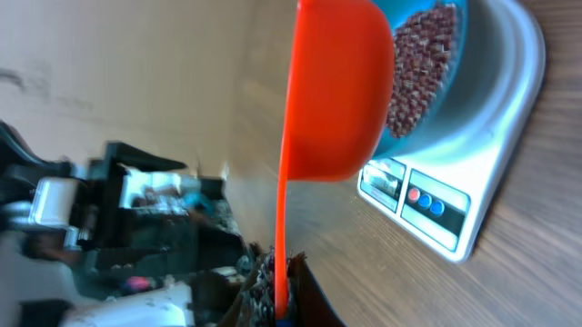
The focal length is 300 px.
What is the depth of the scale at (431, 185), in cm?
24.4
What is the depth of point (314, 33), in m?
0.089
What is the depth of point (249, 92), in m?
0.912
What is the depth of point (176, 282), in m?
0.538
